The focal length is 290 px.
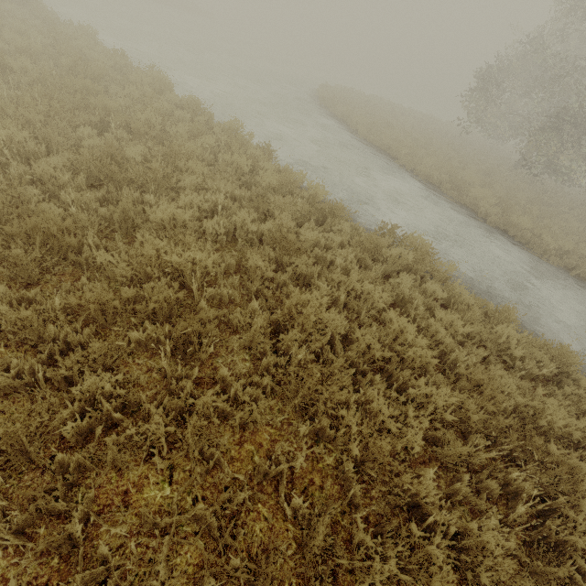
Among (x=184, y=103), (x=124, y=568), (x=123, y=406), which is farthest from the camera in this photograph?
(x=184, y=103)

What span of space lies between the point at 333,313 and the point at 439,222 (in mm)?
7772

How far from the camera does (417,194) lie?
1144 centimetres

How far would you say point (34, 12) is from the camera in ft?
37.6

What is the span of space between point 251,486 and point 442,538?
1.93 meters

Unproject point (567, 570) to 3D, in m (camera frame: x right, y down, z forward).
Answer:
(2.52, 2.55, 2.69)

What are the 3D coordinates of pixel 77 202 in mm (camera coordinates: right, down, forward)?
(-3246, -1358, 4410)

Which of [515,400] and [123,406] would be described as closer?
[123,406]

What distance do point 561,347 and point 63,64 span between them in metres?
13.1

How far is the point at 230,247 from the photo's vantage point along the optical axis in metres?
5.25

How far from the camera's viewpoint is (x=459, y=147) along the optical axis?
2008 cm

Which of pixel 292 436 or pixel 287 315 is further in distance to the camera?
pixel 287 315

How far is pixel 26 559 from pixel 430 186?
1465cm

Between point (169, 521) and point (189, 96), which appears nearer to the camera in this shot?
point (169, 521)

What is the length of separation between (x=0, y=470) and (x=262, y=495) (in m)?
2.09

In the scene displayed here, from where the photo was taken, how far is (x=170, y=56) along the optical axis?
16.6 meters

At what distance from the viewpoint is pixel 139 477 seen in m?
2.54

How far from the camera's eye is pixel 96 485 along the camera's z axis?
2.33 m

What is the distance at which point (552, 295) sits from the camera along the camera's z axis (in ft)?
27.4

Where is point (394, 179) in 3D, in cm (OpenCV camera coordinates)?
(415, -468, 1202)

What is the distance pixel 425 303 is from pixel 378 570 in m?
4.10

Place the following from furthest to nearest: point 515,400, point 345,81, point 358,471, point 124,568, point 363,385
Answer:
1. point 345,81
2. point 515,400
3. point 363,385
4. point 358,471
5. point 124,568

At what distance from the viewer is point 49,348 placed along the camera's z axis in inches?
120
